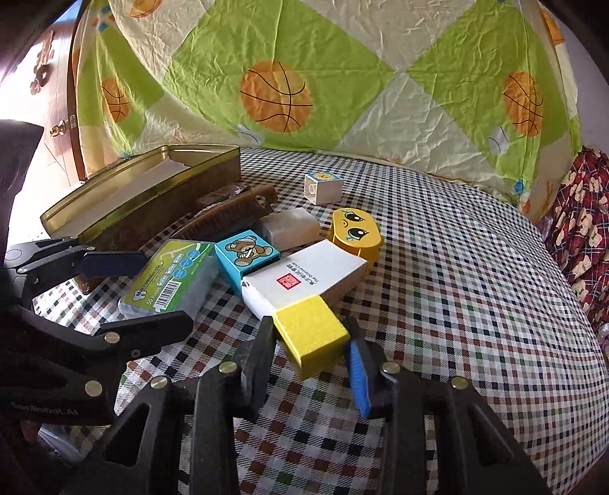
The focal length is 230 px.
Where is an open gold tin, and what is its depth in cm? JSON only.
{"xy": [126, 183], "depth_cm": 30.1}
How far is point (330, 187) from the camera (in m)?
0.27
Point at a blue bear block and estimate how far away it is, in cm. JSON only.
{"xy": [247, 253], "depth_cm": 15.1}
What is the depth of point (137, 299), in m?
0.12
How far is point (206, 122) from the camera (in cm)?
45.0
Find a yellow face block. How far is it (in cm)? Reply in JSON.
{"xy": [356, 236], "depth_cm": 17.8}
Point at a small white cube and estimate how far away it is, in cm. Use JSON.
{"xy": [324, 187], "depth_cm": 26.9}
